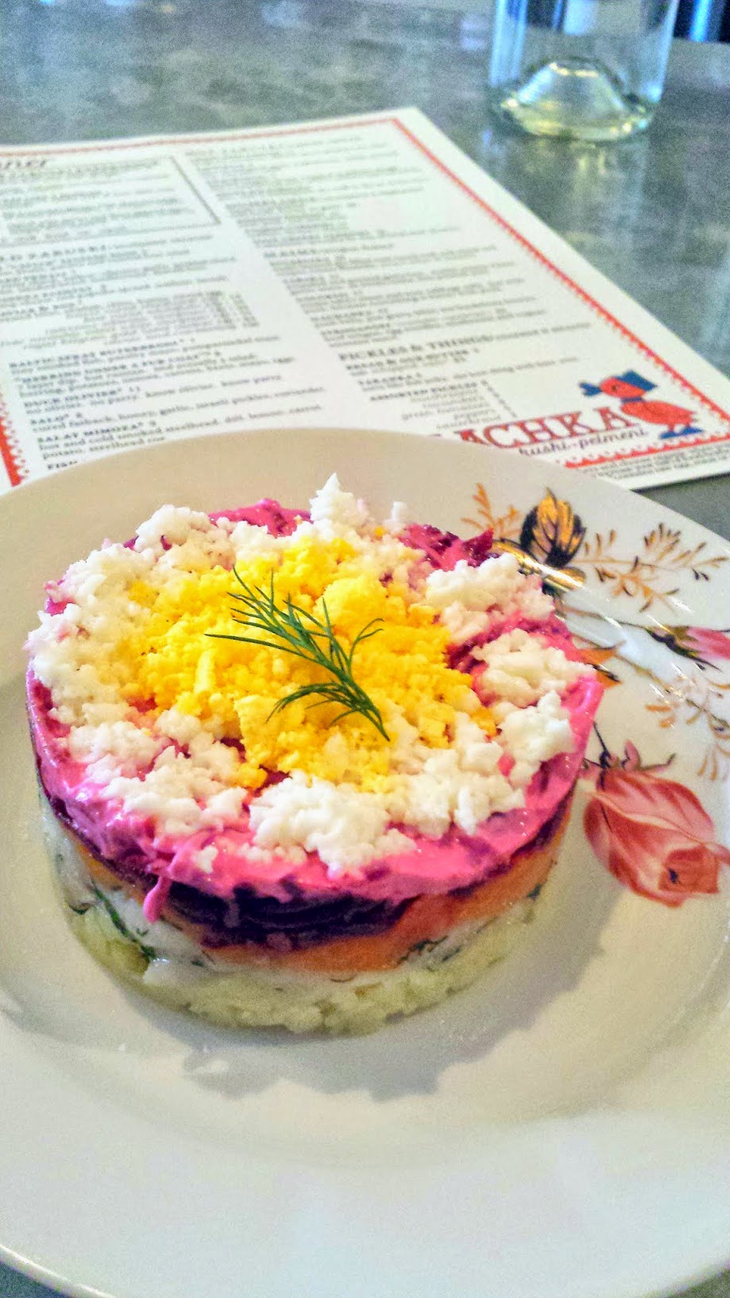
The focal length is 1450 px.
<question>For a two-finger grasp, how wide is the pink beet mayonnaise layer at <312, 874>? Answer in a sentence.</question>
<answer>The estimated width of the pink beet mayonnaise layer at <312, 874> is 77 millimeters.</answer>
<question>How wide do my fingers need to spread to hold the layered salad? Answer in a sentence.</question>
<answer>To fit around the layered salad, the fingers should spread 88 millimeters.</answer>
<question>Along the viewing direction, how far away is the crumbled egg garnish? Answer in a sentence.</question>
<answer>The range from the camera to the crumbled egg garnish is 233 millimeters.</answer>
